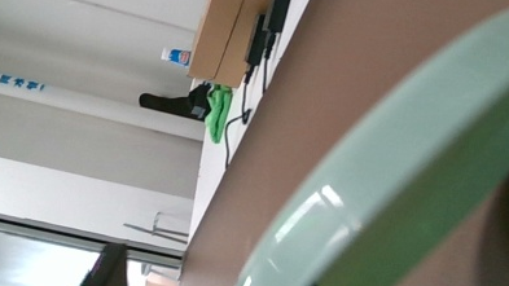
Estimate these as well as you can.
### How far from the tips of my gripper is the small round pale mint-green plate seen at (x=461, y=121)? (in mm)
93 millimeters

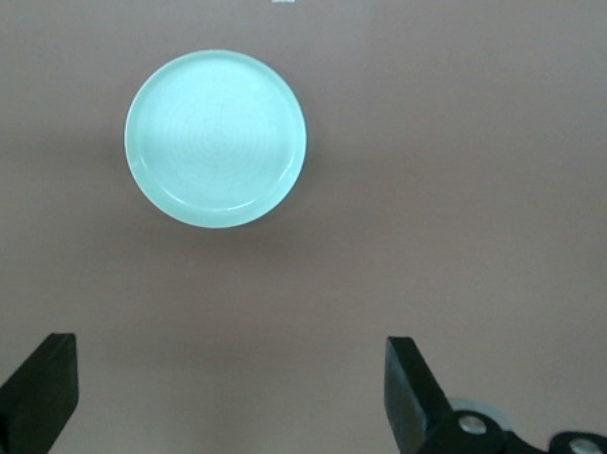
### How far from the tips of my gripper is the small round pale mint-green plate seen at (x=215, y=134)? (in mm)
395 millimeters

